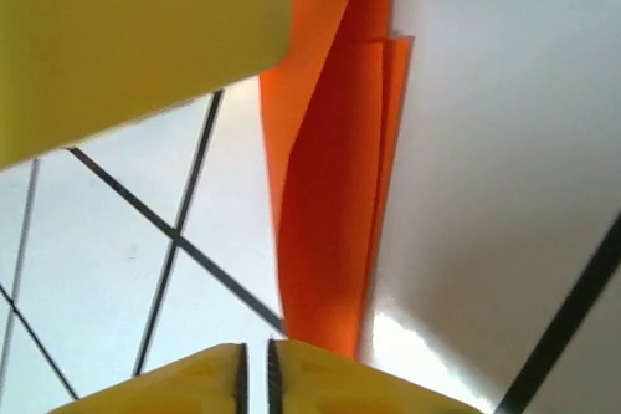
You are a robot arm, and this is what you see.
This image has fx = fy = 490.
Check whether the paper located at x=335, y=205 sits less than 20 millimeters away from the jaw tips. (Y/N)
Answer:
N
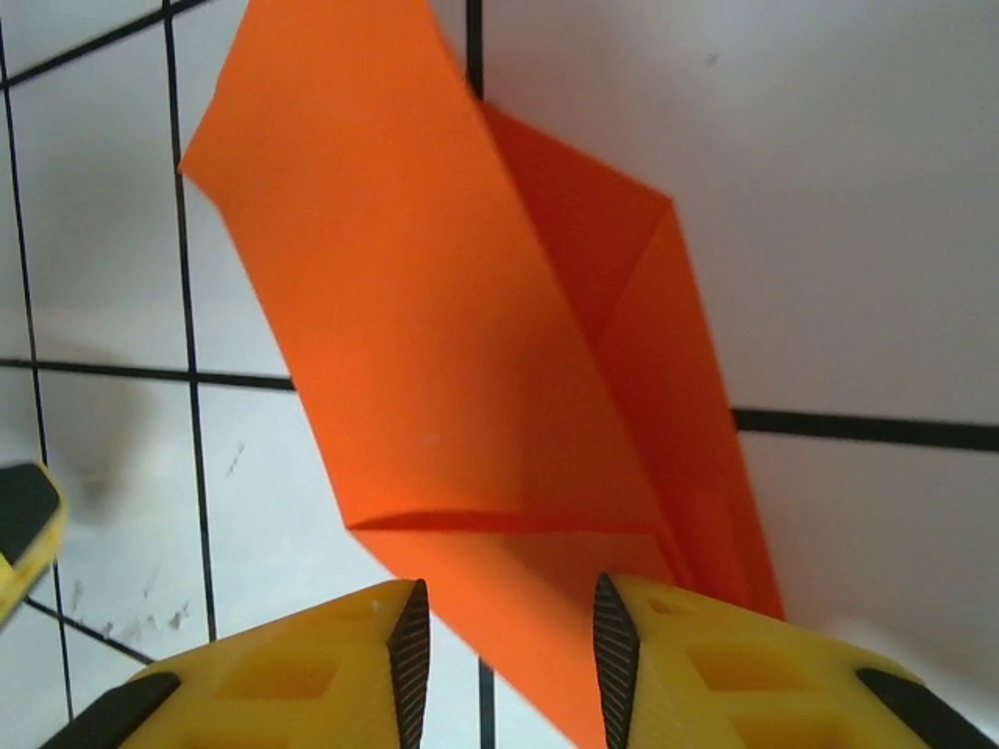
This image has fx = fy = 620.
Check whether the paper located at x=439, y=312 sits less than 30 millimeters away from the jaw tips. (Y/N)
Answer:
N
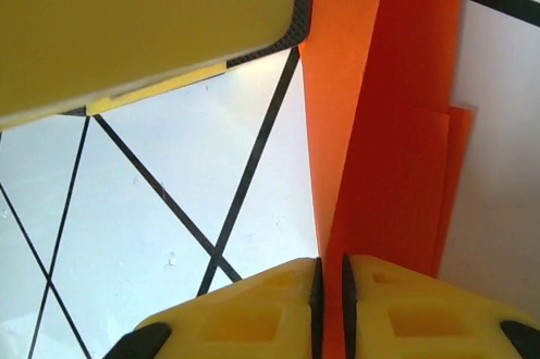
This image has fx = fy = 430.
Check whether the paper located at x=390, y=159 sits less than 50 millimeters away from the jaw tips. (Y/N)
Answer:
Y
